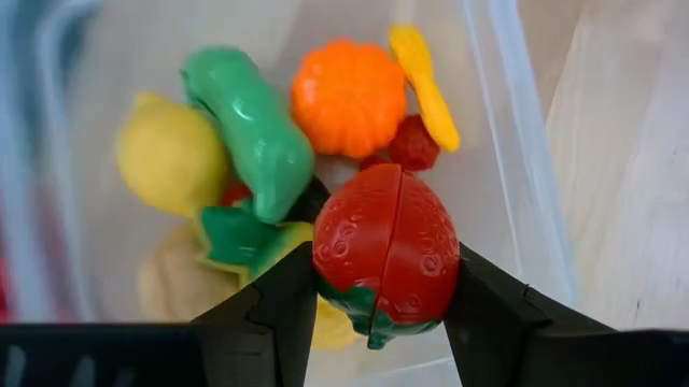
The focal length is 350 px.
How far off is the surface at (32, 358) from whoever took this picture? About 3.6 cm
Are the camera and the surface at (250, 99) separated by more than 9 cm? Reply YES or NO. YES
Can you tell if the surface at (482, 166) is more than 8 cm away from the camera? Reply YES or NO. YES
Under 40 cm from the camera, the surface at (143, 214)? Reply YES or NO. YES
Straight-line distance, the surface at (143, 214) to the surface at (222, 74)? About 8.4 cm
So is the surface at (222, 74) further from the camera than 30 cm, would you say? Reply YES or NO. NO
